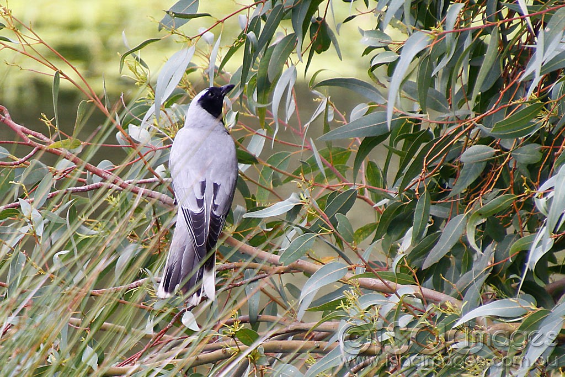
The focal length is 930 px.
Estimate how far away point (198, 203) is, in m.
1.451
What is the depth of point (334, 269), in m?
1.205
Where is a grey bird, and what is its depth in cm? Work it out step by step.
Location: (199, 196)
Opposite edges: (187, 303), (213, 86)
Size in pixels = sqrt((213 - 187)^2 + (303 - 86)^2) = 219 px
Actual size: about 33.8 cm
Depth = focal length * actual size / size in pixels = 930 * 33.8 / 219 = 143.5 cm
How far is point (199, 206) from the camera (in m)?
1.446
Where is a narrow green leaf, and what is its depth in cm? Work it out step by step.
Location: (403, 68)
Opposite edges: (386, 123), (419, 31)
Size in pixels = sqrt((419 - 386)^2 + (123 - 31)^2) = 98 px
Actual size: about 11.3 cm
Depth = focal length * actual size / size in pixels = 930 * 11.3 / 98 = 107.2 cm
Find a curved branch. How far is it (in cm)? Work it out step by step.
Location: (361, 281)
Opposite edges: (226, 242), (460, 304)
Size in pixels = sqrt((460 - 226)^2 + (304 - 242)^2) = 242 px
Actual size: about 32.8 cm
Depth = focal length * actual size / size in pixels = 930 * 32.8 / 242 = 126.0 cm
